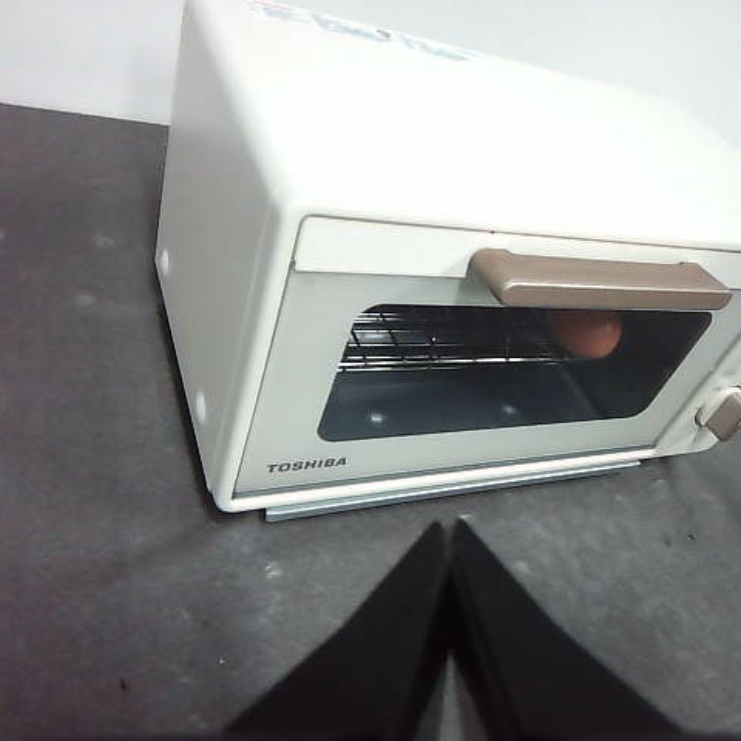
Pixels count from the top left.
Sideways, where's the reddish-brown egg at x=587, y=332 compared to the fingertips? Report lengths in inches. Right 3.4 inches.
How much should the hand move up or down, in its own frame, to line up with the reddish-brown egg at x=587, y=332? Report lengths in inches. Down 2.4 inches.
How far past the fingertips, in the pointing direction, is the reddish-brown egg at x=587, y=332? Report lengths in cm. About 31.5 centimeters.
